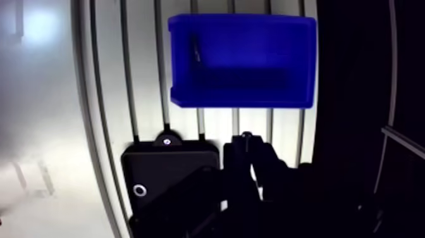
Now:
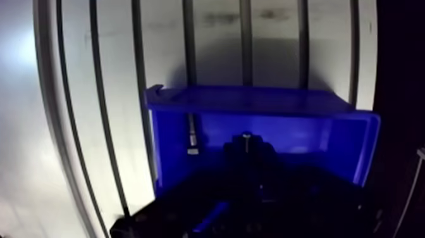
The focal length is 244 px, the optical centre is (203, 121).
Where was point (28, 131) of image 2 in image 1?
[50, 75]
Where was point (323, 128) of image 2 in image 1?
[285, 49]
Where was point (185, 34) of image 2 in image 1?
out of view
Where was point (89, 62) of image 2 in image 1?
[116, 11]
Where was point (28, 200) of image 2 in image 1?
[36, 151]
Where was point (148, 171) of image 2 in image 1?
[159, 93]
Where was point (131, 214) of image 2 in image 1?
[140, 139]
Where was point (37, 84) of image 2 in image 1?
[67, 31]
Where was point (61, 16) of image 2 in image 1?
out of view
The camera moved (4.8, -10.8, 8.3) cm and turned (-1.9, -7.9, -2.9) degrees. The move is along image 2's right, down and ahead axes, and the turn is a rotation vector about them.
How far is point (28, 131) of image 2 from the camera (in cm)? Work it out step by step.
Match in image 1: (50, 75)
Lens distortion: too large to triangulate
Depth by eye ≈ 26.7 cm
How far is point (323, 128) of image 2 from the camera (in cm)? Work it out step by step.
Match in image 1: (285, 49)
Lens distortion: too large to triangulate
Depth by eye ≈ 20.8 cm
